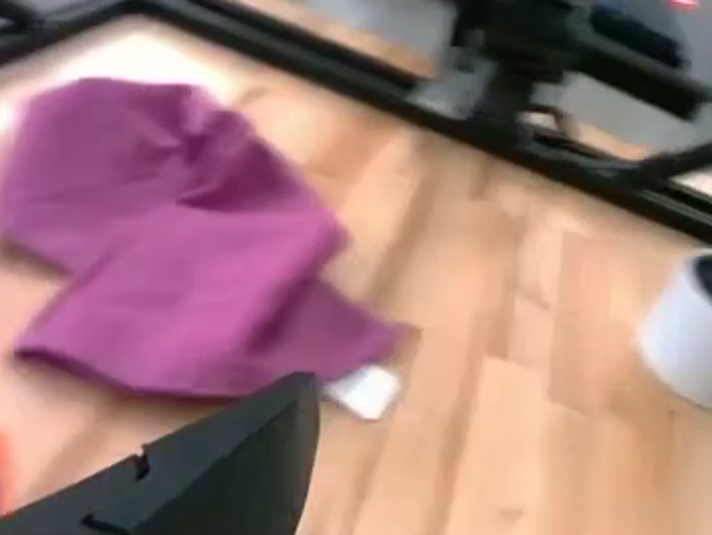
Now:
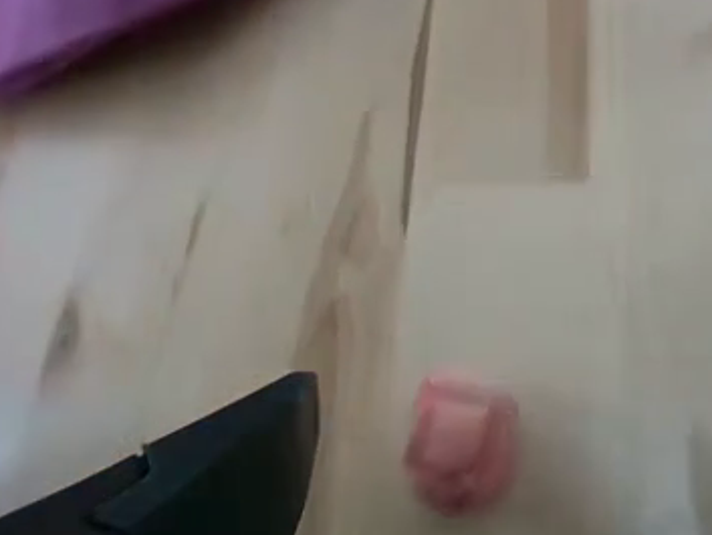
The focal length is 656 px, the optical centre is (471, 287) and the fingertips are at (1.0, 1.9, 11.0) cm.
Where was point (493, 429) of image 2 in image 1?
out of view
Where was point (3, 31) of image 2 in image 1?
[147, 362]
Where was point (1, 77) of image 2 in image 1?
[139, 390]
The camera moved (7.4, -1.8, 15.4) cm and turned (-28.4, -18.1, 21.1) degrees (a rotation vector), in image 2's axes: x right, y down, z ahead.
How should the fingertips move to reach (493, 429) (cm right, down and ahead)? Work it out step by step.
Match in image 1: out of view, so can't triangulate
Depth: about 13.4 cm
Right of the camera = (x - centre x) * depth / focal length = (493 - 471) * 13.4 / 656 = 0.4 cm
Down from the camera = (y - centre y) * depth / focal length = (429 - 287) * 13.4 / 656 = 2.9 cm
Offset = (right, down, depth) - fingertips = (0.4, 2.9, 13.4) - (1.0, 1.9, 11.0) = (-0.6, 1.0, 2.4) cm
Would the fingertips close on that exact spot? no
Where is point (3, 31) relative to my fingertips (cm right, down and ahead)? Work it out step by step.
Match in image 1: (147, 362)
Lens distortion: small
Corrected for the turn = (147, 362) rotated by (28.4, 18.1, -21.1) degrees = (356, 109)
Parallax in x = 356 - 3 = 353 px
Pixels from centre = 356 - 471 = -115 px
Depth = (focal length * move right - pixels from centre * move ahead) / parallax = (656 * 7.4 - (-115) * 15.4) / 353 = (4854.4 - (-1771)) / 353 = 6625.4 / 353 = 18.8 cm
Right of the camera: about -13.6 cm
Down from the camera: about -7.4 cm
Offset = (right, down, depth) - fingertips = (-13.6, -7.4, 18.8) - (1.0, 1.9, 11.0) = (-14.6, -9.3, 7.8) cm
Would the fingertips close on that exact spot? no
